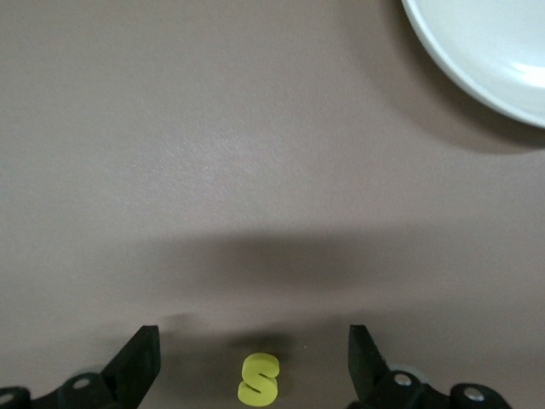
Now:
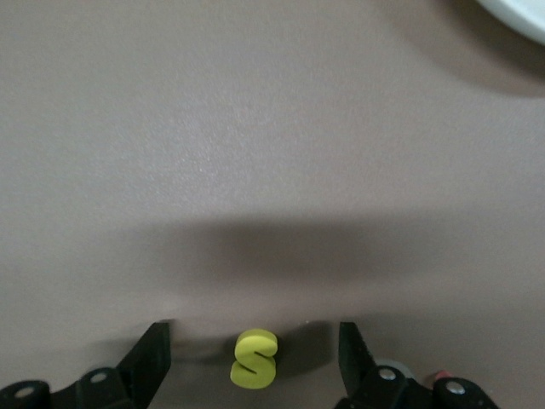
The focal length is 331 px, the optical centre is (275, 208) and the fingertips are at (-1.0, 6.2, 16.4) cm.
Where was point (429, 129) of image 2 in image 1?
[414, 168]
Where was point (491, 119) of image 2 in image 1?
[468, 164]
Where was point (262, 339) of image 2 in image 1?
[266, 363]
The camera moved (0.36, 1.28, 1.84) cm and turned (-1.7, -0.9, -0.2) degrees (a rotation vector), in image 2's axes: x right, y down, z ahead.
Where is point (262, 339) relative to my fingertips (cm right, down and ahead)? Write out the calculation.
Same point in image 1: (266, 363)
Lens distortion: small, but the point shifts too little to triangulate reliably
Depth by eye ≈ 15.2 cm
Right of the camera = (x - centre x) · depth / focal length = (262 - 275) · 15.2 / 331 = -0.6 cm
Down from the camera = (y - centre y) · depth / focal length = (339 - 208) · 15.2 / 331 = 6.0 cm
From the fingertips = (right, down, depth) - fingertips = (-0.6, 6.0, 15.2) - (-1.0, 6.2, 16.4) = (0.4, -0.2, -1.2) cm
If I closed now, would that point be between the fingertips? yes
